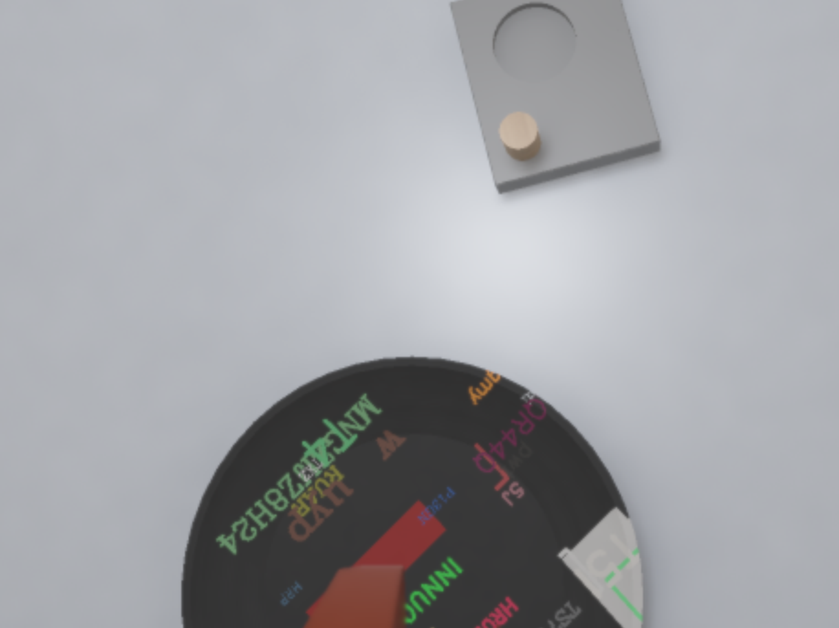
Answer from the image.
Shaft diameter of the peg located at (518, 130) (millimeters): 12 millimeters
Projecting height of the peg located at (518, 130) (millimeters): 14 millimeters
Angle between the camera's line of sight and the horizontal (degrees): 77 deg
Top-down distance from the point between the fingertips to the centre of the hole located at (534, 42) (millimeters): 151 millimeters
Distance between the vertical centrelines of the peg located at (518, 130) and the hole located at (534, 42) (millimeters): 34 millimeters
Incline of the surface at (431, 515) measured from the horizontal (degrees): 0 deg
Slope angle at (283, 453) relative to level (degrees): 20 deg
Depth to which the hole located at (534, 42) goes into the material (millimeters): 4 millimeters
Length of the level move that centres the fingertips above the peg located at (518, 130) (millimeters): 120 millimeters
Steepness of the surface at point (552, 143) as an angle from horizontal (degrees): 0 deg
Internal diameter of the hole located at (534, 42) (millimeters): 27 millimeters
